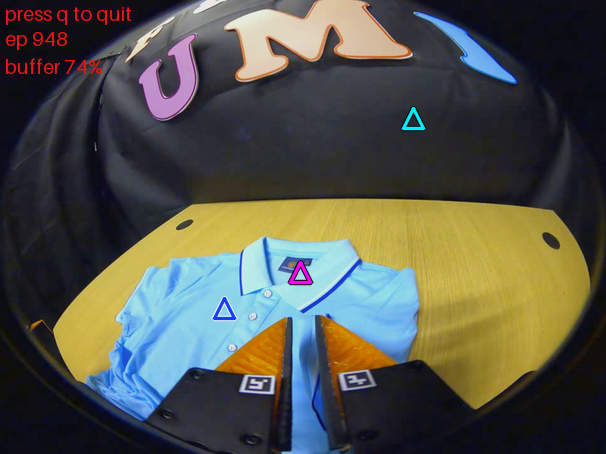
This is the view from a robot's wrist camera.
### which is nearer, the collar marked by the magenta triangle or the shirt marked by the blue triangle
the shirt

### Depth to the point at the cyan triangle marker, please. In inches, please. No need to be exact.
approximately 11 inches

